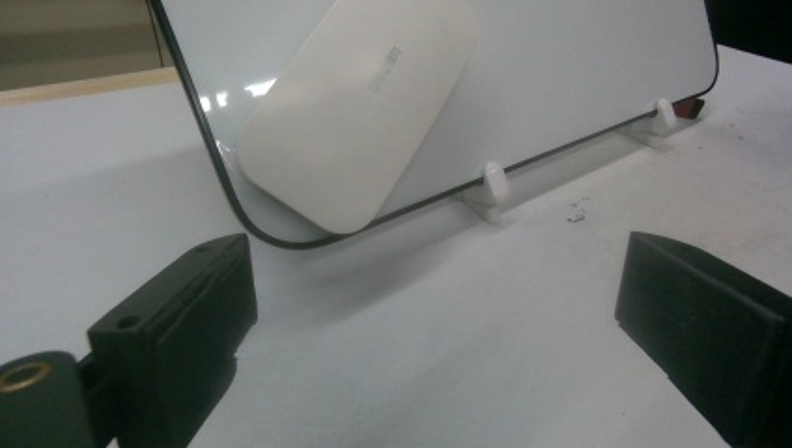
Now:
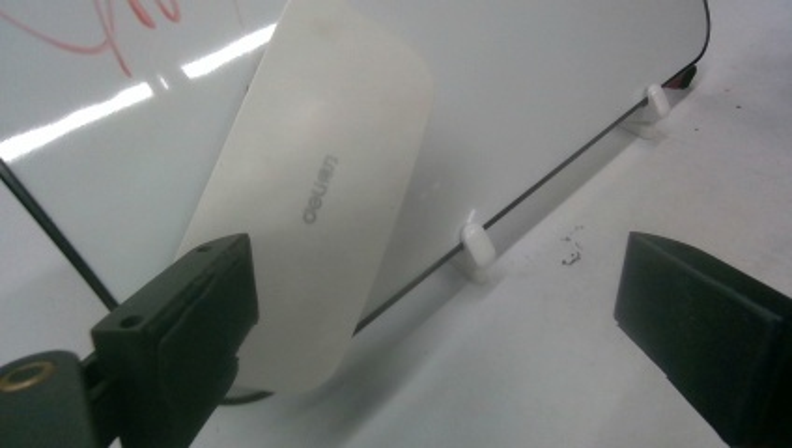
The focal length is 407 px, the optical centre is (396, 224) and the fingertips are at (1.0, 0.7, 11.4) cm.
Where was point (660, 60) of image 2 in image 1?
[671, 83]
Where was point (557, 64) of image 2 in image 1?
[581, 57]
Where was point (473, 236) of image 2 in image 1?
[493, 173]
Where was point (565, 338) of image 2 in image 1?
[563, 273]
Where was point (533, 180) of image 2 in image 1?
[549, 145]
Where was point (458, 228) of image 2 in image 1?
[481, 164]
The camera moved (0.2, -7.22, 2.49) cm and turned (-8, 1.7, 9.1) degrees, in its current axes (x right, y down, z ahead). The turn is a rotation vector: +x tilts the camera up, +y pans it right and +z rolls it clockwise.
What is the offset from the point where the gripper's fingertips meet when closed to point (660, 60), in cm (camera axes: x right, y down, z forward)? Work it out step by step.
Match in image 1: (671, 83)
Lens distortion: small
Corrected for the turn = (671, 83) rotated by (8, -1.7, -9.1) degrees = (640, -25)
Disparity in y = -25 − 60 = -85 px
Pixels from centre = -25 − 224 = -249 px
Depth = (focal length × move down − pixels from centre × move ahead) ÷ disparity = (407 × (-7.22) − (-249) × 2.49) ÷ (-85) = (-2938.54 − (-620.01)) ÷ (-85) = -2318.53 ÷ (-85) = 27.3 cm
Right of the camera ≈ 17.9 cm
Down from the camera ≈ -11.1 cm
From the fingertips = (right, down, depth) − fingertips = (17.9, -11.1, 27.3) − (1.0, 0.7, 11.4) = (16.9, -11.8, 15.9) cm
Between the fingers? no
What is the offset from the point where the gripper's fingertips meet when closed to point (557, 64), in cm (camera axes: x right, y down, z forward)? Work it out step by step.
Match in image 1: (581, 57)
Lens distortion: small
Corrected for the turn = (581, 57) rotated by (8, -1.7, -9.1) degrees = (545, -40)
Disparity in y = -40 − 64 = -104 px
Pixels from centre = -40 − 224 = -264 px
Depth = (focal length × move down − pixels from centre × move ahead) ÷ disparity = (407 × (-7.22) − (-264) × 2.49) ÷ (-104) = (-2938.54 − (-657.36)) ÷ (-104) = -2281.18 ÷ (-104) = 21.9 cm
Right of the camera = (x − centre x) × depth ÷ focal length = (557 − 396) × 21.9 ÷ 407 = 8.7 cm
Down from the camera = (y − centre y) × depth ÷ focal length = (64 − 224) × 21.9 ÷ 407 = -8.6 cm
From the fingertips = (right, down, depth) − fingertips = (8.7, -8.6, 21.9) − (1.0, 0.7, 11.4) = (7.7, -9.3, 10.5) cm
Between the fingers? no
